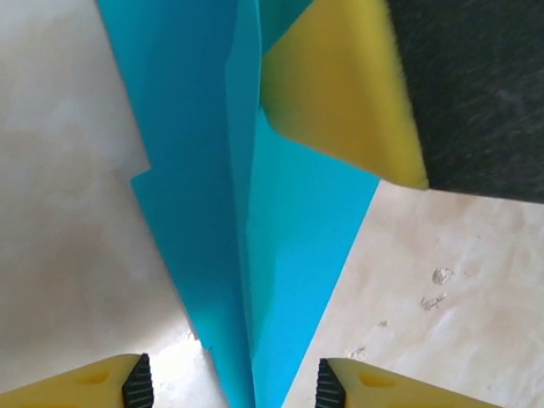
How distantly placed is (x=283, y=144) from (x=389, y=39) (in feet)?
0.240

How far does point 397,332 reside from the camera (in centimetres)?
16.9

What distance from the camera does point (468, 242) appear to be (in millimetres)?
183

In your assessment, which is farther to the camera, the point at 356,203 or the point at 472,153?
the point at 356,203

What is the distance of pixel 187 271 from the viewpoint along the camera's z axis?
127 millimetres

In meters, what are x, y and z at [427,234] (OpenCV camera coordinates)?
(0.057, 0.011, 0.172)

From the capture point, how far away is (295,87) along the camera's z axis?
0.279ft

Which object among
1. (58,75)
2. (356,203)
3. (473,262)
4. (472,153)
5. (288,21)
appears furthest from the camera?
(473,262)

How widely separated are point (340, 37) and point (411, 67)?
0.038 feet

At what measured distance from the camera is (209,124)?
12.6 centimetres

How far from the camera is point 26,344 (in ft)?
0.356

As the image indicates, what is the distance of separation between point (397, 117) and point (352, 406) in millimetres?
46

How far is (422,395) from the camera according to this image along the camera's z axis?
0.075 meters

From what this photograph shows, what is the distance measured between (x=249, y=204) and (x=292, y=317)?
0.041 metres

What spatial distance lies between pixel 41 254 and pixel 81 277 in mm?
12

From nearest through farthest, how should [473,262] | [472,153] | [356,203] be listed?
[472,153]
[356,203]
[473,262]

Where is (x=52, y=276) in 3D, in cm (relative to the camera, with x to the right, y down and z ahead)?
(-5.6, 1.8, 11.1)

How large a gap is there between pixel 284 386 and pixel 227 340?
0.090ft

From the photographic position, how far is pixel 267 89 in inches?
3.71

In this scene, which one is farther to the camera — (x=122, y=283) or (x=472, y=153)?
(x=122, y=283)

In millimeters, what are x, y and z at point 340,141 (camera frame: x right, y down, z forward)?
(12, -11, 80)

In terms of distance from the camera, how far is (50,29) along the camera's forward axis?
0.107 metres

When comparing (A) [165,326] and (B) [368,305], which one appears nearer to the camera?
(A) [165,326]
